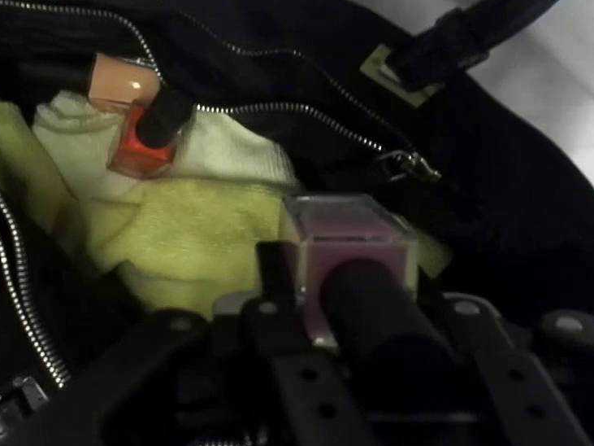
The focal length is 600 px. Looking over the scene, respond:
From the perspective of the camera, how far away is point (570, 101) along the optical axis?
30.2 centimetres

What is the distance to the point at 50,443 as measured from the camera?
85 mm

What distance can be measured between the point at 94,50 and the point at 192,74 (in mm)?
47

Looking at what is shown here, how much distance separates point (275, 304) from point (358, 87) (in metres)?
0.13

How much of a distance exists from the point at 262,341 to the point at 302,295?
3.3cm

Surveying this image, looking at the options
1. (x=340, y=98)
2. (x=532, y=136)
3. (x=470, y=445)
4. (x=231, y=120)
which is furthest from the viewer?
(x=231, y=120)

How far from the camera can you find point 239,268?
28.8cm

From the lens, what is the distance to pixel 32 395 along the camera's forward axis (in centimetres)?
24.0

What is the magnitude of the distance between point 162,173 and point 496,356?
21.7 centimetres

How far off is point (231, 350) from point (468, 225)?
0.15 m

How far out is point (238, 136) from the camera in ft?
0.94

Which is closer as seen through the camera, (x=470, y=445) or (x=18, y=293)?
(x=470, y=445)

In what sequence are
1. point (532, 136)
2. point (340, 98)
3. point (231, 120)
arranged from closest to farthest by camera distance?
1. point (532, 136)
2. point (340, 98)
3. point (231, 120)

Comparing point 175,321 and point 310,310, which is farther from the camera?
point 310,310

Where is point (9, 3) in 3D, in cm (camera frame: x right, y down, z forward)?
(-11.4, -8.7, 22.1)

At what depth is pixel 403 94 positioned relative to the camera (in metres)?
0.22

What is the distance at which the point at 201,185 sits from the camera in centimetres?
28.7

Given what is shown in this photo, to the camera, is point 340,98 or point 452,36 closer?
point 452,36

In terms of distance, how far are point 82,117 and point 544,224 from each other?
0.706 ft

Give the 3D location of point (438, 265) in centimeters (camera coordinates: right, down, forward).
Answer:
(6.0, 1.8, 26.7)

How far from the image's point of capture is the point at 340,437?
0.277 ft

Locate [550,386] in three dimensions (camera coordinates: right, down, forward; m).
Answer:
(0.040, 0.026, 0.101)

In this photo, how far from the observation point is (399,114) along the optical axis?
234mm
